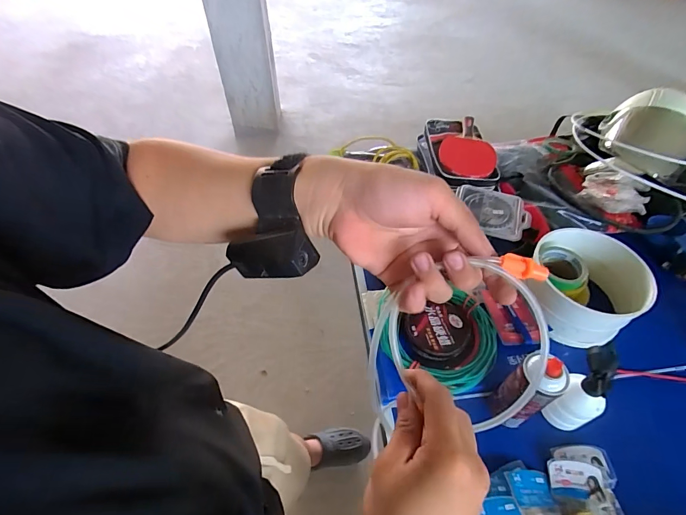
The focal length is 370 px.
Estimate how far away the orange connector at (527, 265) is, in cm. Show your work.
Opposite edges: (500, 262), (549, 274)
Physical span ≈ 3.8 cm
Span in pixels = sqrt((549 - 500)^2 + (274 - 262)^2) = 50 px
Distance from the camera = focal length * physical span / span in pixels = 370 * 3.8 / 50 = 28.1 cm
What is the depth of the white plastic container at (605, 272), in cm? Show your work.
Opposite edges: (526, 284), (656, 284)
Physical span ≈ 26.3 cm
Span in pixels = 656 - 526 = 130 px
Distance from the camera = focal length * physical span / span in pixels = 370 * 26.3 / 130 = 74.9 cm
